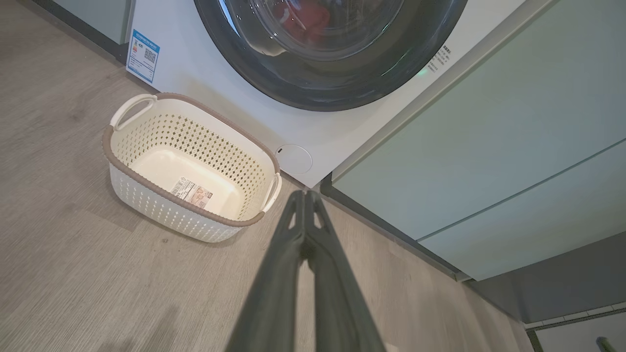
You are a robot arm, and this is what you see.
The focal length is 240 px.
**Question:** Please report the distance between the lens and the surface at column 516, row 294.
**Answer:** roughly 110.0 cm

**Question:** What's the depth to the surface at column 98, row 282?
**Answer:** roughly 38.1 cm

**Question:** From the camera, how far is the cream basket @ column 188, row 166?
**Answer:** roughly 60.1 cm

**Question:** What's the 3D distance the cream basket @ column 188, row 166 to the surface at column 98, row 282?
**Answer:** roughly 29.7 cm

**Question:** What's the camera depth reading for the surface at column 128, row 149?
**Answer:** roughly 47.8 cm

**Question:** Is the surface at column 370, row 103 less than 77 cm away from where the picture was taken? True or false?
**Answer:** true

